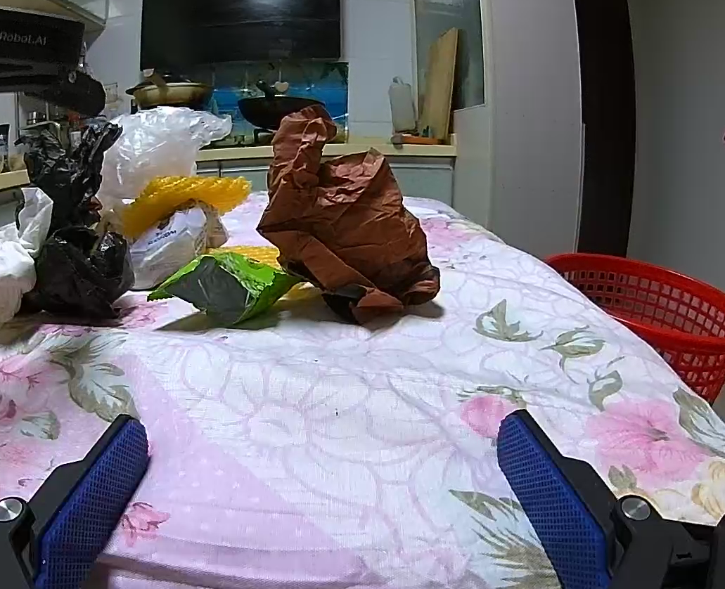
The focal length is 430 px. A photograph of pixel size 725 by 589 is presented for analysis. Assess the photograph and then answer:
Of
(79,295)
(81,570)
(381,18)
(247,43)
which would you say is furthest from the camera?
(381,18)

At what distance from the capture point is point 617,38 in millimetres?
1814

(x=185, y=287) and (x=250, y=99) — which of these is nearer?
(x=185, y=287)

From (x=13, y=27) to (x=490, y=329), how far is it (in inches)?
8.71

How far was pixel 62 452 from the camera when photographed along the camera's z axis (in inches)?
3.63

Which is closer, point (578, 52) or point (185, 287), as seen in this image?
point (185, 287)

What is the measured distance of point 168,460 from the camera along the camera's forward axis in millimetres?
99

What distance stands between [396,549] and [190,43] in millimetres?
1890

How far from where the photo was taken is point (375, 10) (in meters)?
1.624

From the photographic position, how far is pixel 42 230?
0.509ft

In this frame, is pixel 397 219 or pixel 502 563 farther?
pixel 397 219

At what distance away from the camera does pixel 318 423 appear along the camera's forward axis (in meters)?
0.119

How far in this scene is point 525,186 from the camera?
1124mm

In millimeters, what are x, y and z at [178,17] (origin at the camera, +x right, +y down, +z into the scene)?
(-728, -1159, 1404)

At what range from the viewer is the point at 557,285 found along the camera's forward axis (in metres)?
0.237

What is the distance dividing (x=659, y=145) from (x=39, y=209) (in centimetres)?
258.0

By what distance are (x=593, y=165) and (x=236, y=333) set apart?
2.396 metres

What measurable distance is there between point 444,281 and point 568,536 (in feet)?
0.597

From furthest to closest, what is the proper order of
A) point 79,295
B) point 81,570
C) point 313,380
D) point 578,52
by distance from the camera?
1. point 578,52
2. point 79,295
3. point 313,380
4. point 81,570

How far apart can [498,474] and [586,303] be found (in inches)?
5.79

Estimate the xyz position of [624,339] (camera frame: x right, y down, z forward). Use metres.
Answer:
(0.122, 0.020, 0.173)

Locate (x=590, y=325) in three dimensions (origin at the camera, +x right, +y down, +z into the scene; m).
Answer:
(0.110, 0.014, 0.188)

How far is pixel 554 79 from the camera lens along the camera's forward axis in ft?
3.392
